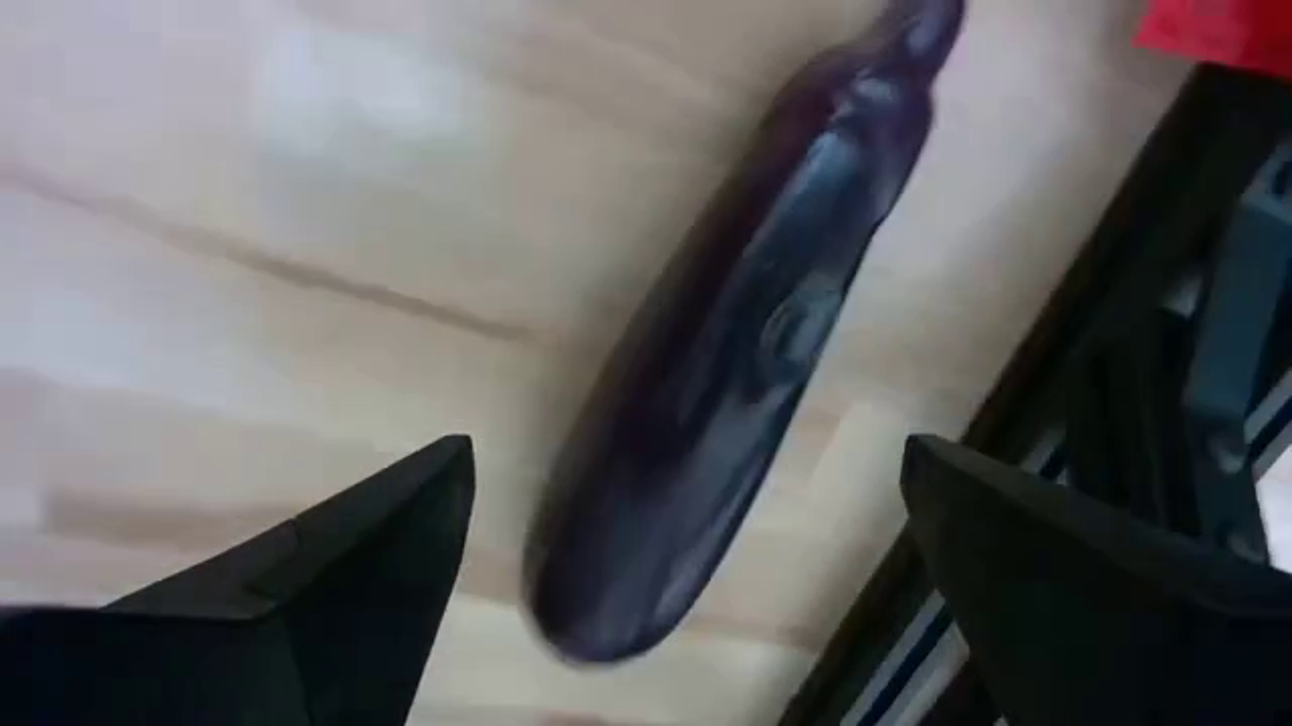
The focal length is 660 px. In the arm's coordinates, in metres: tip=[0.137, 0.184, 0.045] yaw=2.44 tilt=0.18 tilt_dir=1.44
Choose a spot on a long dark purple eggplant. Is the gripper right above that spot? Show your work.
Long dark purple eggplant: pixel (679, 432)
Spot straight below the gripper: (682, 387)
Offset right in the picture ≈ 0.000 m
Offset up in the picture ≈ -0.009 m
Picture right, in the arm's axes = (cos(yaw), sin(yaw)) = (cos(2.44), sin(2.44)) = (-0.764, 0.645)
Picture up, in the arm's axes = (-sin(yaw), cos(yaw)) = (-0.645, -0.764)
Move = offset right × picture right + offset up × picture up = 0.000 × (-0.764, 0.645) + (-0.009) × (-0.645, -0.764) = (0.006, 0.007) m
Goal = tip + move = (0.137, 0.184) + (0.006, 0.007) = (0.143, 0.191) m
Length of the move = √(0.006² + 0.007²) = 0.009 m
Lined up (within 0.02 m)? 0.009 < 0.02, so yes
